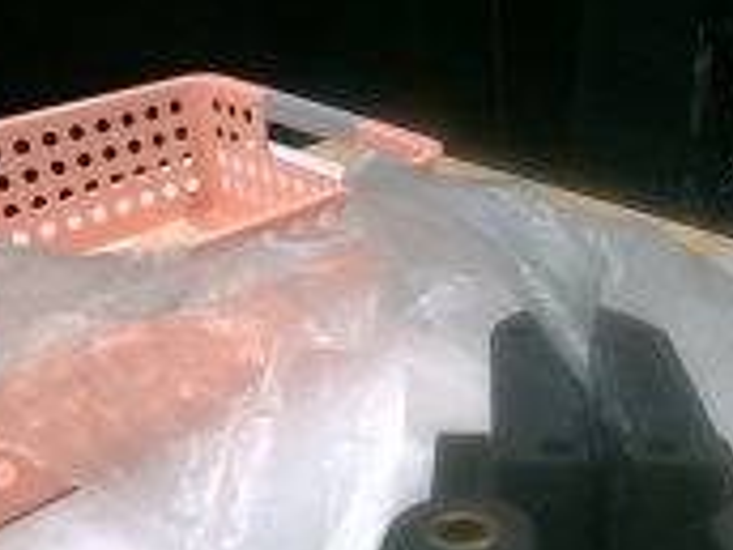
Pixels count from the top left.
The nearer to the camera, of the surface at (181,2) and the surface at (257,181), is the surface at (257,181).
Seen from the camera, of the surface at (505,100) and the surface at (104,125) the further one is the surface at (505,100).
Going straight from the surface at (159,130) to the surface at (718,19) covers 5.1 ft.
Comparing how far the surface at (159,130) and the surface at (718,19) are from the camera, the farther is the surface at (718,19).
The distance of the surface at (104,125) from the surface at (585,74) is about 3.6 ft.
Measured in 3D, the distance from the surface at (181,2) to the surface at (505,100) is 1.7 ft.
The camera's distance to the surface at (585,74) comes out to 4.9 ft.
